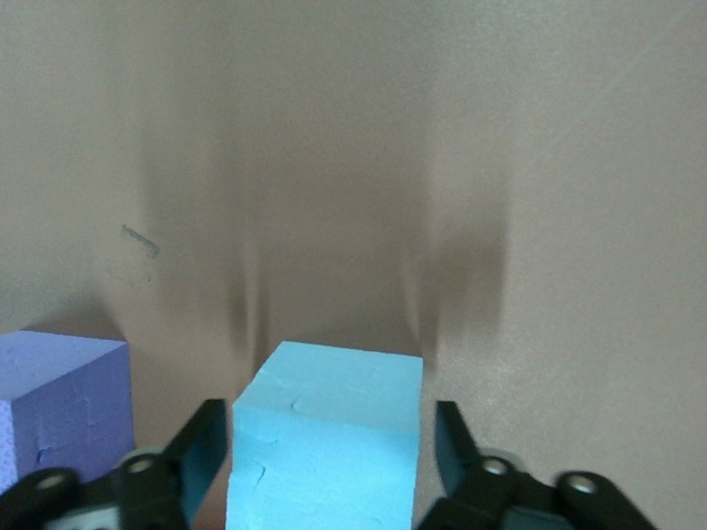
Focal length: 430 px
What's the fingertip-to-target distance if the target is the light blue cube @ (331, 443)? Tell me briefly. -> 1.4 in.
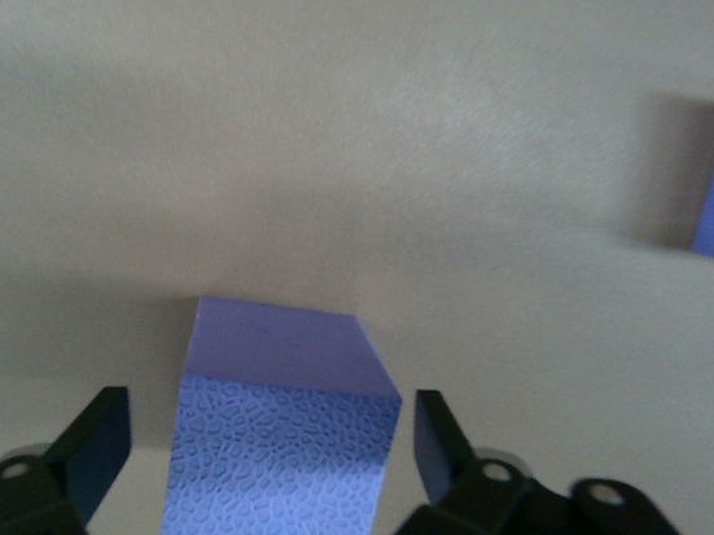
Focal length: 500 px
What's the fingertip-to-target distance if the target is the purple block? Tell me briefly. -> 1.4 in.
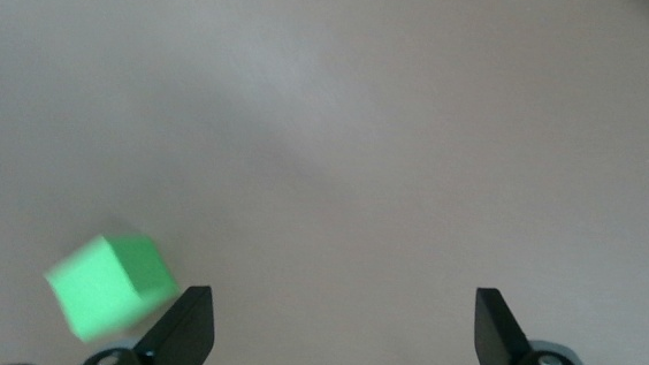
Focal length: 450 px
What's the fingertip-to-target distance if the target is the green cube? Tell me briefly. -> 11.9 in.
